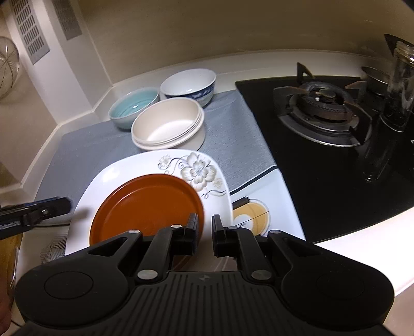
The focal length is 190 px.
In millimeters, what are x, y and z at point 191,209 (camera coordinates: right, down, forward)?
(-12, 31, 168)

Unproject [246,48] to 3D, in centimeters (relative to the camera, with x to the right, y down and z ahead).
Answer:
(11.8, -35.9, 46.2)

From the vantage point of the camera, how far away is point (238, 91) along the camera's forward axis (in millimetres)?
387

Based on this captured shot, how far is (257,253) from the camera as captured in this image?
71 mm

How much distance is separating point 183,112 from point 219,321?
1.138 feet

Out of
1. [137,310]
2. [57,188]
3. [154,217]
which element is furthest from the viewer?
[57,188]

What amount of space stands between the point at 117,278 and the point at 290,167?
0.836 ft

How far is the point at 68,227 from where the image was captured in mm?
262

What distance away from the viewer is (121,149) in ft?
1.180

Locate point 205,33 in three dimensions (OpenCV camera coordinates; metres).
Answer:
(0.000, -0.385, 0.426)

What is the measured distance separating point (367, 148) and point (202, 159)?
0.277 metres

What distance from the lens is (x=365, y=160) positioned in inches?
8.98

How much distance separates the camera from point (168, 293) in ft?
0.158

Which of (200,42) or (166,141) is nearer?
(166,141)

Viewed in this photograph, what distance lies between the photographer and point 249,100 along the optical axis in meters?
0.382

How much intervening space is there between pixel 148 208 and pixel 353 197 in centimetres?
25.3

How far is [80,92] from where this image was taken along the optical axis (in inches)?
15.24

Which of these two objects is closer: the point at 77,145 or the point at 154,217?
the point at 154,217

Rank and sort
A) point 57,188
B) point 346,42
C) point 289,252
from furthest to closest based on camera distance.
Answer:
1. point 346,42
2. point 57,188
3. point 289,252

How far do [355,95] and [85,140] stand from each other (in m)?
0.634

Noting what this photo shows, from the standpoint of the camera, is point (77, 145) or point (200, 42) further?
point (200, 42)

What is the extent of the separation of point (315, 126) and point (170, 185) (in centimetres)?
25.8

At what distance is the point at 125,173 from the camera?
0.879 ft
